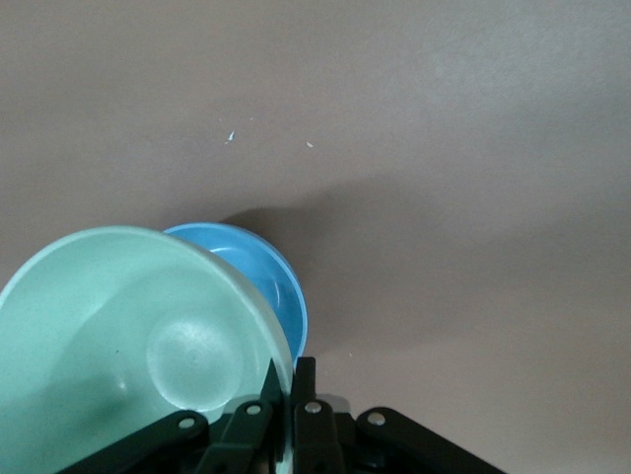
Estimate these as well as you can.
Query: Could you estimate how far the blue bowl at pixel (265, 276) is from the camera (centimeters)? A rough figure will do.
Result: 27 centimeters from the camera.
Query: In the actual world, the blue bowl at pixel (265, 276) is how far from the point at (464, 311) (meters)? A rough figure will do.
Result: roughly 0.15 meters
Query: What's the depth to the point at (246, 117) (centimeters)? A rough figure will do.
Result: I'd say 27 centimeters.
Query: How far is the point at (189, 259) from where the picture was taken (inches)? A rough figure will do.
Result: Roughly 6 inches from the viewpoint.
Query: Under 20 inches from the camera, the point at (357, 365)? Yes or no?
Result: yes
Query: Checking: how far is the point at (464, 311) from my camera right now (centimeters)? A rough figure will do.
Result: Maybe 28 centimeters.
